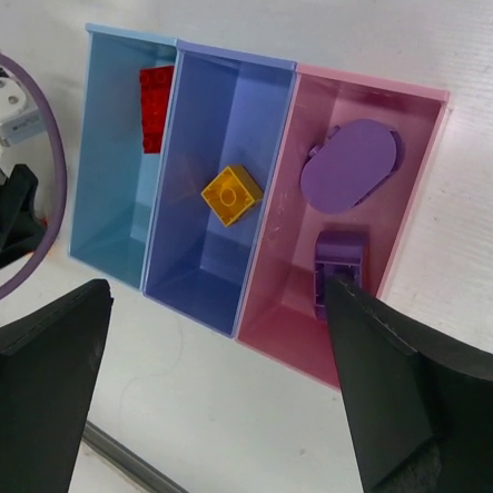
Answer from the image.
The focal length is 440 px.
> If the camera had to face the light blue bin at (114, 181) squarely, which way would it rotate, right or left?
Left
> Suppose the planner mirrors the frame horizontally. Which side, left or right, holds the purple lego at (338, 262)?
Left
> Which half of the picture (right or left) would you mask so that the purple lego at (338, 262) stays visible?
Left
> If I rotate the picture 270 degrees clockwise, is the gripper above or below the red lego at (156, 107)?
Above
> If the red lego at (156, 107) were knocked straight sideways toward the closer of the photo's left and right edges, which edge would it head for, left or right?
Left
